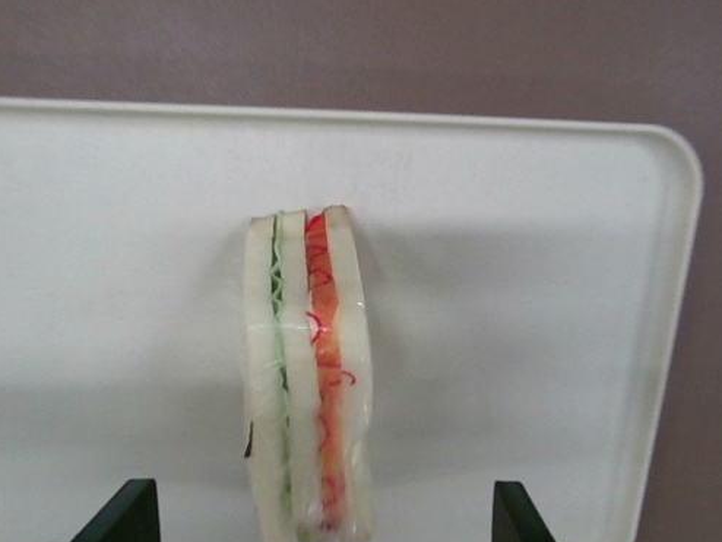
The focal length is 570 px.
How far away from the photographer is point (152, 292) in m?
0.274

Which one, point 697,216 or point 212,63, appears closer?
point 212,63

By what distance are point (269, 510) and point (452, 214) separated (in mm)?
160

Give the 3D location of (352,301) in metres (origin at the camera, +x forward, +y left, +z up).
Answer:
(0.217, 0.003, -0.012)

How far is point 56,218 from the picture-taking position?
262 millimetres

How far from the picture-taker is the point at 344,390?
20.7 cm

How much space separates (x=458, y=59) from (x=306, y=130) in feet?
0.255

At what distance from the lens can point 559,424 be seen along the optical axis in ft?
1.027

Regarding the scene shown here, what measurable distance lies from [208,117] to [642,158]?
21.2cm

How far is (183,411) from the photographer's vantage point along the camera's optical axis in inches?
11.34

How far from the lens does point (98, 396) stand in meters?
0.282

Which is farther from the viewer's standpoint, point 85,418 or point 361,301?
point 85,418

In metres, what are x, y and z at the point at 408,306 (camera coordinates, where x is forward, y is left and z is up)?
(0.289, -0.024, -0.018)

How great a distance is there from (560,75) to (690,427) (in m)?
0.217

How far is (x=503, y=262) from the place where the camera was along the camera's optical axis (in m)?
0.289

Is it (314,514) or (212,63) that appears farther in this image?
(212,63)

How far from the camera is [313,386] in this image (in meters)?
0.205

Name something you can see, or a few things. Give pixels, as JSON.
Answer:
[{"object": "small clear-wrapped sandwich", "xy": [307, 395]}]
